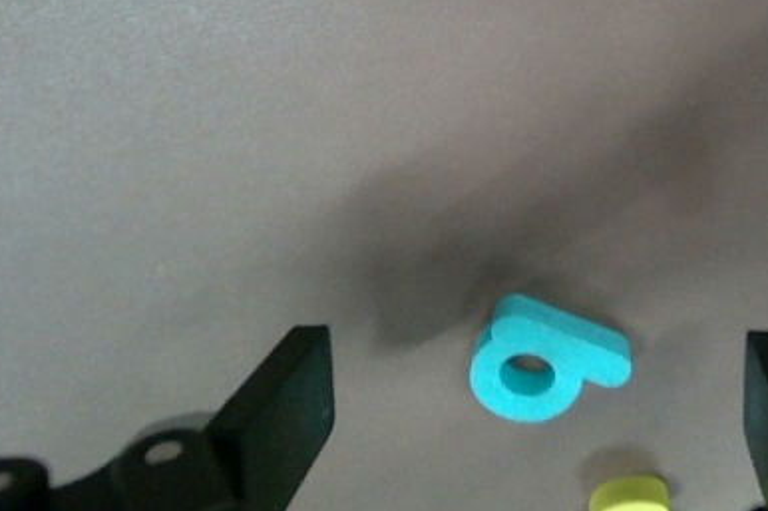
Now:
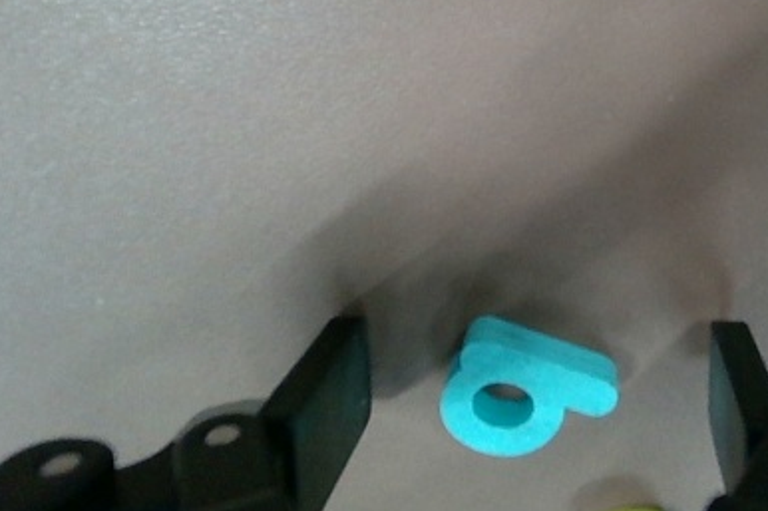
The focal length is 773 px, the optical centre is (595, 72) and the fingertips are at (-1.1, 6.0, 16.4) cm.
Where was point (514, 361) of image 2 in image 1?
[539, 335]
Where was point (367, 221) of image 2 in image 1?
[380, 203]
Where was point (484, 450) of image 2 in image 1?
[508, 416]
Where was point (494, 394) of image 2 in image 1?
[518, 365]
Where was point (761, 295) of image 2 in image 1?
[763, 280]
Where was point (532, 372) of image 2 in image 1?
[554, 345]
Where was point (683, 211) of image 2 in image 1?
[693, 202]
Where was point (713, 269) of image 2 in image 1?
[720, 256]
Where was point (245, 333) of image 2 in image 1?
[263, 309]
